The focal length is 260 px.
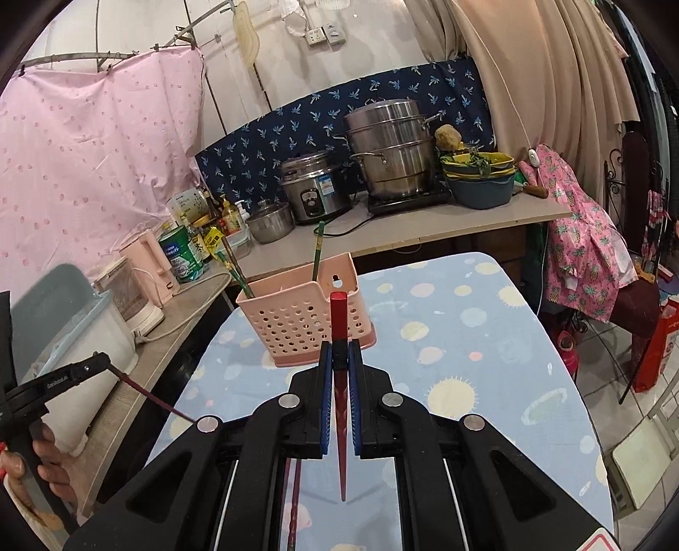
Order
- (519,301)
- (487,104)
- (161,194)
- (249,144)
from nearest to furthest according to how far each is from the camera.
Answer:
1. (519,301)
2. (487,104)
3. (161,194)
4. (249,144)

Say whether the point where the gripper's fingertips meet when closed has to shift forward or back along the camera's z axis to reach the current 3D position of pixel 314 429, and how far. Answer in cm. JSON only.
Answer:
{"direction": "back", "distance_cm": 6.2}

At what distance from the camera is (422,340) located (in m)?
0.39

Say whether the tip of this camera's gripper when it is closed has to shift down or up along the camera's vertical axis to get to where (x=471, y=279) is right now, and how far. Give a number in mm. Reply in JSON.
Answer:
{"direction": "up", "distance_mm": 46}

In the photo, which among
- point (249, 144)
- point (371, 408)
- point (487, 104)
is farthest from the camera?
point (249, 144)

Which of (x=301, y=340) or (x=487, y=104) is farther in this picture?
(x=487, y=104)

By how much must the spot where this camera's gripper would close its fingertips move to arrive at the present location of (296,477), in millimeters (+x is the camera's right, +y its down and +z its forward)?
(-56, 200, 127)

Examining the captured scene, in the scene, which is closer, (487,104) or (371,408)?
(371,408)

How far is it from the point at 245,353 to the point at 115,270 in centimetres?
47.4

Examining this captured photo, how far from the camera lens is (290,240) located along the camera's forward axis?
908mm

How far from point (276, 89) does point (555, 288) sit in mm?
1469

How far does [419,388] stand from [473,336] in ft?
0.39

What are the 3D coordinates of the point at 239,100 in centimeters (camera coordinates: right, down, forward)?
(-52.4, -95.2, 103.8)

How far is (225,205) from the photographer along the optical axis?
3.560ft

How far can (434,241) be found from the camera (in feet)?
2.23

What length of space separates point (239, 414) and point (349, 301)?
0.851ft

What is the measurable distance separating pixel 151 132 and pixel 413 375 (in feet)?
4.35

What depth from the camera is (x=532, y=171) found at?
0.77 metres

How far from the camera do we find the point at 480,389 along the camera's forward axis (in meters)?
0.28

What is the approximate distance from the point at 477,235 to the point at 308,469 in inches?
28.72

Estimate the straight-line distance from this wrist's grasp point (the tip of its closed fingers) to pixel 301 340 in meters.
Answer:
0.30

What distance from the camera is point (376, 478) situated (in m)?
0.23

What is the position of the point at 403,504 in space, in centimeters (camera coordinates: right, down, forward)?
(1.3, 4.7, 4.1)

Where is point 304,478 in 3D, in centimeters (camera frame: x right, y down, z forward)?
(-4.5, 23.6, 25.5)

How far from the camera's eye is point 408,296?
0.50m

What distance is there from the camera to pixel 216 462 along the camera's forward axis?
5.2cm

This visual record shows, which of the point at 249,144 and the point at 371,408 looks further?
the point at 249,144
